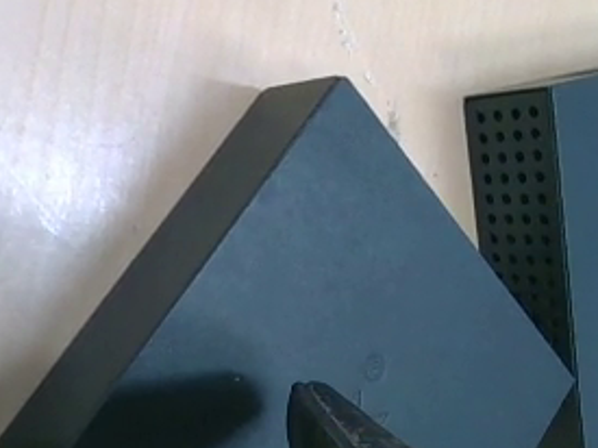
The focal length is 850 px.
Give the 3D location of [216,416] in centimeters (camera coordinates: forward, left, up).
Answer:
(14.3, 1.4, -3.3)

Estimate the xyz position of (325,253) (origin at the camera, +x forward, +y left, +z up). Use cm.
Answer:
(15.6, -0.4, -0.5)

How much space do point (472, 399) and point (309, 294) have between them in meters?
0.051

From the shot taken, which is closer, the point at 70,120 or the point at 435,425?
the point at 70,120

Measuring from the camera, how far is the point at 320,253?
0.509ft

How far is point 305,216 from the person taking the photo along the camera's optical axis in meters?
0.153

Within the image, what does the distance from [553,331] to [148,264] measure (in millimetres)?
106

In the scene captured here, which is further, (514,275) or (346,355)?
(514,275)

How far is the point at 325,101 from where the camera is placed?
0.156m

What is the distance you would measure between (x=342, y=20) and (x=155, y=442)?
103 mm

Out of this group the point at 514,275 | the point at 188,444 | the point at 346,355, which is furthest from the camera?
the point at 514,275

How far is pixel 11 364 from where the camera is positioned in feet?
0.480

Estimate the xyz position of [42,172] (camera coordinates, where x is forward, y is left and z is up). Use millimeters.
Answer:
(149, 46, 9)

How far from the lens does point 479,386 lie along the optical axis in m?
0.183

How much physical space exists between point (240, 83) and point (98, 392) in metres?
0.073

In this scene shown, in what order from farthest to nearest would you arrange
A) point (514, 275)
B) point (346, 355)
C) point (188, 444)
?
point (514, 275) > point (346, 355) > point (188, 444)

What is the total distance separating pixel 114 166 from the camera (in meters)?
0.159

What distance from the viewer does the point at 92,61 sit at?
155 millimetres

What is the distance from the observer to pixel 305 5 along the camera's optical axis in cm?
18.6

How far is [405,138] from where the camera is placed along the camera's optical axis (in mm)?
206

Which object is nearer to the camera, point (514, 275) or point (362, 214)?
point (362, 214)

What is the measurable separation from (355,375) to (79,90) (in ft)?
0.241

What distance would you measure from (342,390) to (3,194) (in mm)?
72
